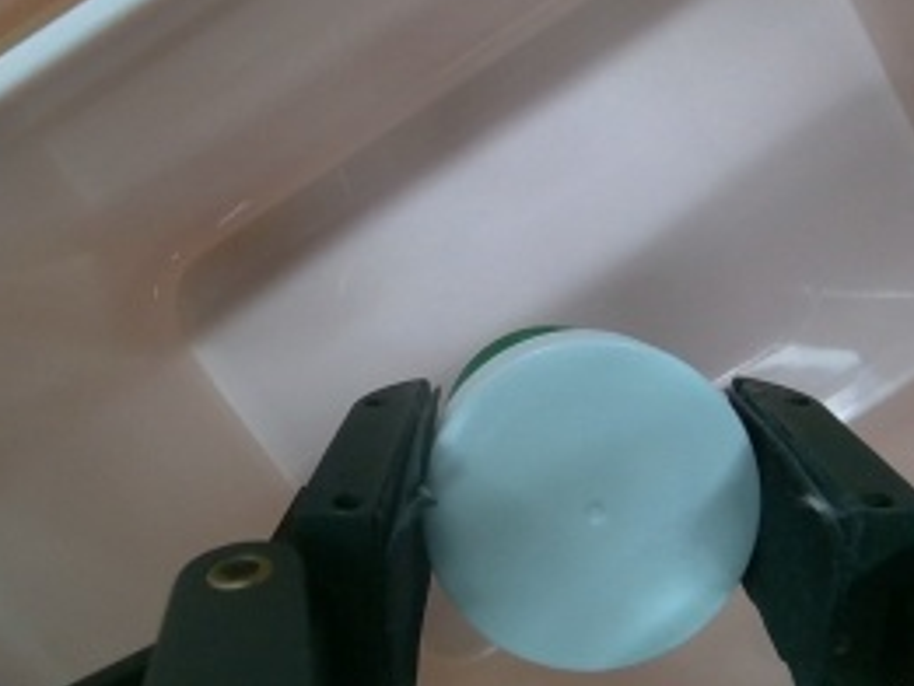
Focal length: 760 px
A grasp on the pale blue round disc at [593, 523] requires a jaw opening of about 3.8 cm.
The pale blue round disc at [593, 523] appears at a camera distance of 8.9 cm.
